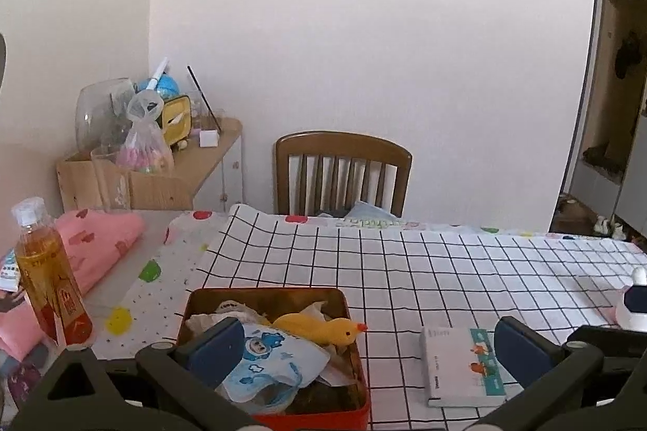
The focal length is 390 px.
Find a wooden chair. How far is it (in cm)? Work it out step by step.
Position in the image: (343, 171)
Edge pixels: (274, 173), (409, 175)
Span in pixels = sqrt((409 - 274)^2 + (175 - 173)^2) = 135 px
Physical span ≈ 45.4 cm
Distance from the camera = focal length * physical span / span in pixels = 390 * 45.4 / 135 = 131.2 cm
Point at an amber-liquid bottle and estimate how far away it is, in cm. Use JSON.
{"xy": [50, 276], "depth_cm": 32.4}
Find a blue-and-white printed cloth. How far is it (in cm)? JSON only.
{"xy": [270, 362], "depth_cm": 31.9}
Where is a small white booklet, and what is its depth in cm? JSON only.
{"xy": [460, 368], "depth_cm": 40.4}
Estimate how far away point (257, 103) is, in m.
1.240
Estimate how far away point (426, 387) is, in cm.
39.1
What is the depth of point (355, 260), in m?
0.630
